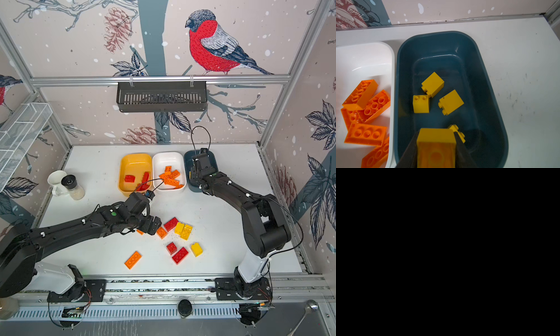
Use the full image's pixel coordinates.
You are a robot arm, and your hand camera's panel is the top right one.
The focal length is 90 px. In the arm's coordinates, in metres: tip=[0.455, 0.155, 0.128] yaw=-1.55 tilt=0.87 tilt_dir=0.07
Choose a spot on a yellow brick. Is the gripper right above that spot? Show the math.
Yellow brick: at (436, 145)
Spot straight below the gripper: (435, 136)
Gap right in the picture ≈ 0.002 m
Gap up in the picture ≈ -0.005 m
Picture right, in the arm's axes = (cos(yaw), sin(yaw)) = (cos(-1.55), sin(-1.55)) = (0.021, -1.000)
Picture up, in the arm's axes = (-sin(yaw), cos(yaw)) = (1.000, 0.021)
Move = gap right × picture right + gap up × picture up = 0.002 × (0.021, -1.000) + (-0.005) × (1.000, 0.021) = (-0.005, -0.002) m
Goal = tip + move = (0.455, 0.155) + (-0.005, -0.002) = (0.450, 0.153) m
Distance to move = √((-0.005)² + (-0.002)²) = 0.005 m
Lined up (within 0.02 m)? 0.005 < 0.02, so yes
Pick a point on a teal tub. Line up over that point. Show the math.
Teal tub: at (482, 66)
Spot straight below the gripper: (435, 136)
Gap right in the picture ≈ 0.085 m
Gap up in the picture ≈ 0.104 m
Picture right, in the arm's axes = (cos(yaw), sin(yaw)) = (cos(-1.55), sin(-1.55)) = (0.021, -1.000)
Picture up, in the arm's axes = (-sin(yaw), cos(yaw)) = (1.000, 0.021)
Move = gap right × picture right + gap up × picture up = 0.085 × (0.021, -1.000) + 0.104 × (1.000, 0.021) = (0.106, -0.083) m
Goal = tip + move = (0.455, 0.155) + (0.106, -0.083) = (0.561, 0.072) m
Distance to move = √(0.106² + (-0.083)²) = 0.135 m
Lined up to begin with (within 0.02 m)? 0.135 ≥ 0.02, so no
